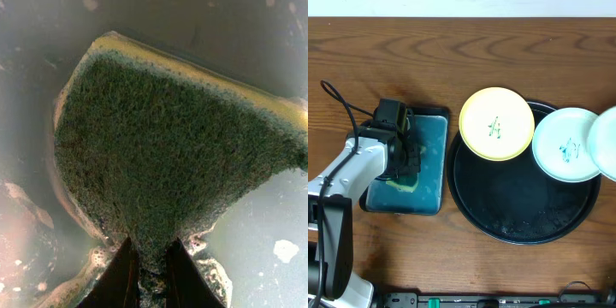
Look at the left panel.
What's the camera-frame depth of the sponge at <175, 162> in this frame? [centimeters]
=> Roughly 8.5cm.
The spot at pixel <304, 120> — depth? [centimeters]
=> I'd say 8.9cm.
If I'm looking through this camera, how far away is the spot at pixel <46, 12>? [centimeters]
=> About 8.0cm from the camera.
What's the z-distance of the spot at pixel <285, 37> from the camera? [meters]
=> It's 0.085m away.
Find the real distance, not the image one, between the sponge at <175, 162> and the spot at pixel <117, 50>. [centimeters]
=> That's roughly 3.7cm.
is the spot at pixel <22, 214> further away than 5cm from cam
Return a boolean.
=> True
